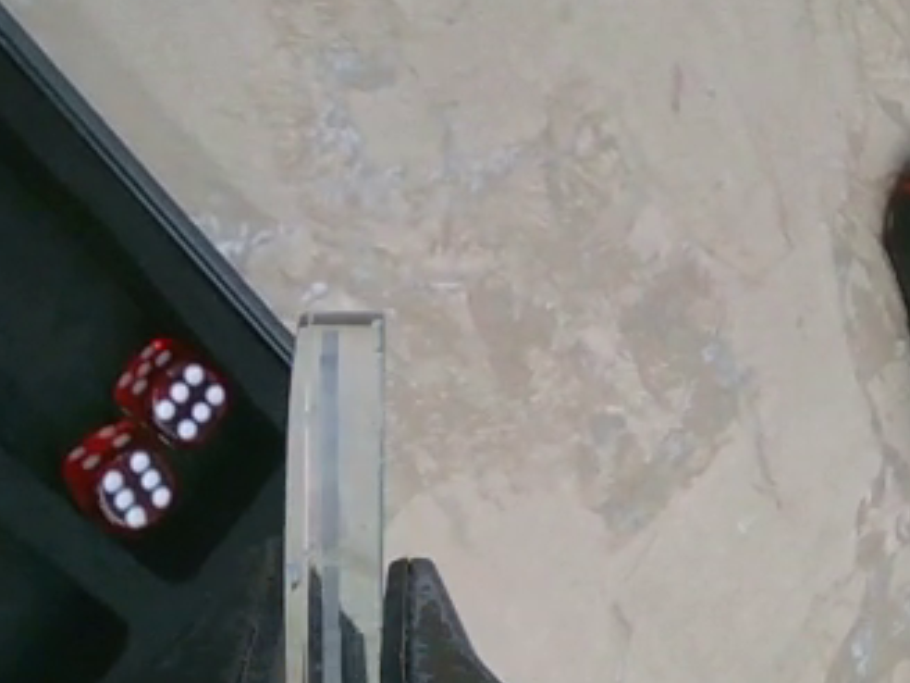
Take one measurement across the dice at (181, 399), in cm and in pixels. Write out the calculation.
Actual span ≈ 2.3 cm
Endpoints: (130, 361), (217, 426)
Apparent span = sqrt((217 - 130)^2 + (426 - 361)^2) = 109 px
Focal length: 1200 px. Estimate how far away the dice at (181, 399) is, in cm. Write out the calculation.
Depth = focal length * actual span / apparent span = 1200 * 2.3 / 109 = 25.3 cm
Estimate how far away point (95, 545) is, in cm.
23.9
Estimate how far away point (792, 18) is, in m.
0.395
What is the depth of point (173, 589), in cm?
25.0
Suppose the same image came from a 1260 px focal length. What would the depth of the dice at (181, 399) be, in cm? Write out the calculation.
Depth = focal length * actual span / apparent span = 1260 * 2.3 / 109 = 26.6 cm
